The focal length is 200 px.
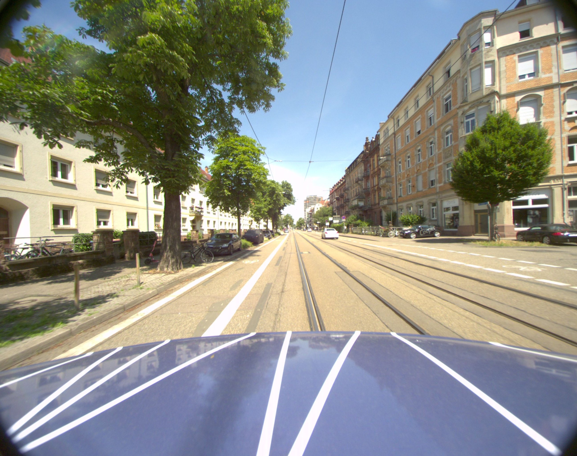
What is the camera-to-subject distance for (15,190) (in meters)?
10.8

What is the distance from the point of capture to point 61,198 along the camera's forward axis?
506 inches

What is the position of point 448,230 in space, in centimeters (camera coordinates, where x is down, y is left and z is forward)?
(2, -1787, 2279)

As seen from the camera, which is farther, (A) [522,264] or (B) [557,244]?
(B) [557,244]

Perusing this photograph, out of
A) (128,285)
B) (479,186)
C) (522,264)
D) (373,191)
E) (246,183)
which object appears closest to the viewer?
(128,285)

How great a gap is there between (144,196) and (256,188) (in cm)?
1169

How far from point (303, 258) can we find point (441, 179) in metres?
22.0

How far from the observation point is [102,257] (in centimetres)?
913

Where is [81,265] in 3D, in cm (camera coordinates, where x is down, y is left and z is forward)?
(141, 841, 817)

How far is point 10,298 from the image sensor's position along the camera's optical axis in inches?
209

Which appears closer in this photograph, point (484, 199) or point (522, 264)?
point (522, 264)

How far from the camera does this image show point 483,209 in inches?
766

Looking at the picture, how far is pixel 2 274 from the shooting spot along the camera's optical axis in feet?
19.7

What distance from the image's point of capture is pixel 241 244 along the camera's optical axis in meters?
15.6

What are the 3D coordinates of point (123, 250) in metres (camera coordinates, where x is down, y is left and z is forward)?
(1.12, 9.22, 11.22)

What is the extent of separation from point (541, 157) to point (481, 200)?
3630 millimetres

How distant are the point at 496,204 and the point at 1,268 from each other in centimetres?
2532

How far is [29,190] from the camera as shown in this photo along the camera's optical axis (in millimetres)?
11338

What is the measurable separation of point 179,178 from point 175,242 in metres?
2.29

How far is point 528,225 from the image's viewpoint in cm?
1795

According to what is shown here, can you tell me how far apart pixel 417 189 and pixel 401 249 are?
1970cm

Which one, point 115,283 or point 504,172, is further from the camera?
point 504,172

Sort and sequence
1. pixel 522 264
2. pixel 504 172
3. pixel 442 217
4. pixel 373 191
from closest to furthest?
pixel 522 264, pixel 504 172, pixel 442 217, pixel 373 191
